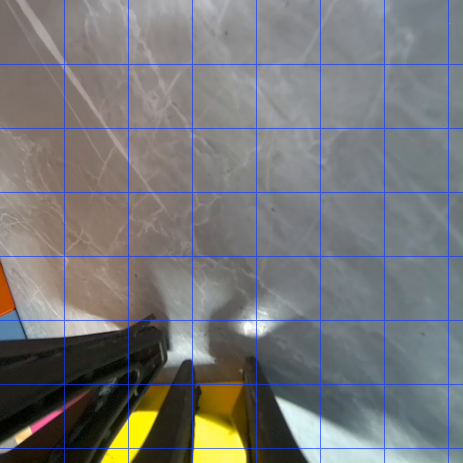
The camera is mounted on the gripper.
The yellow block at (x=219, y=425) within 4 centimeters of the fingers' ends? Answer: yes
